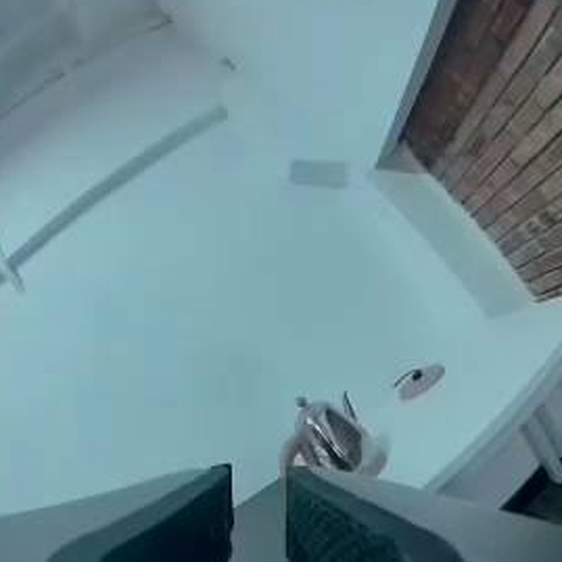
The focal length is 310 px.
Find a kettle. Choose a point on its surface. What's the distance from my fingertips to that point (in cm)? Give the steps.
Where the fingertips would meet: pixel (225, 458), depth ≈ 10.7 cm
Kettle: pixel (331, 435), depth ≈ 63.2 cm
Ahead = object depth - fingertip depth = 63.2 - 10.7 = 52.5 cm
Right of the fingertips ≈ 19.0 cm
Down from the fingertips ≈ 21.3 cm
Distance = √(ahead² + right² + down²) = √(52.5² + 19.0² + 21.3²) = 59.8 cm
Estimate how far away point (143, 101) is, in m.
1.34
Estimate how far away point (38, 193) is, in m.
1.31
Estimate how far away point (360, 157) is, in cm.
103.8
